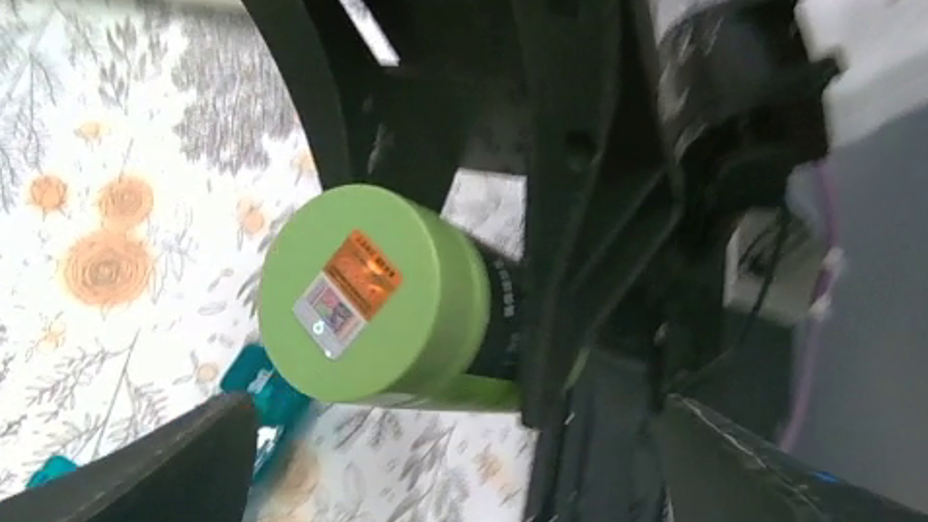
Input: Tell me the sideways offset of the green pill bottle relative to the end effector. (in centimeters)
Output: 1.5 centimetres to the left
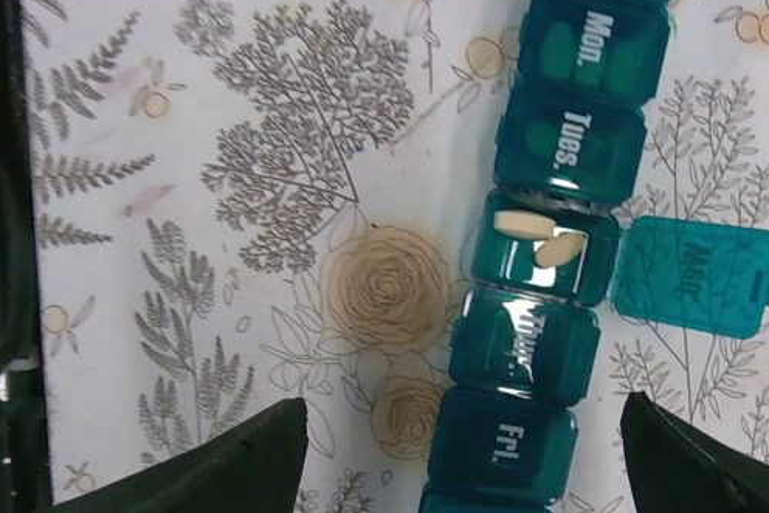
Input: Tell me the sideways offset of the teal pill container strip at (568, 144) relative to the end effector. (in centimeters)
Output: 2.8 centimetres to the right
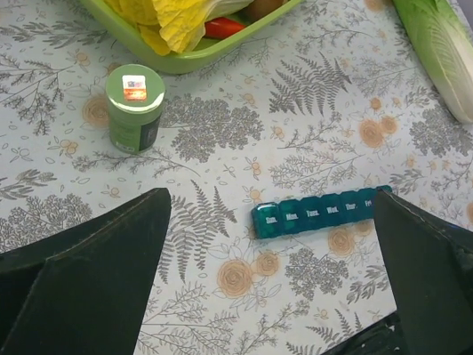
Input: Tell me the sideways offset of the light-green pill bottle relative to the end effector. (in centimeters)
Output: 12.1 centimetres to the left
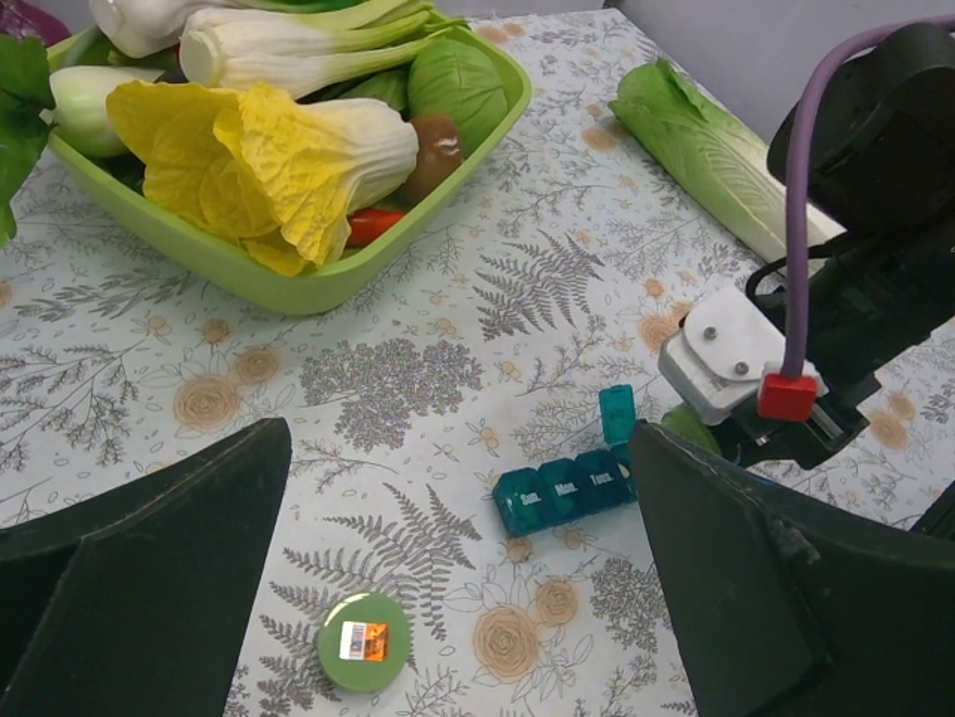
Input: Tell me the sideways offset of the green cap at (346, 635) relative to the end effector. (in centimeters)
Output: 6.1 centimetres to the left
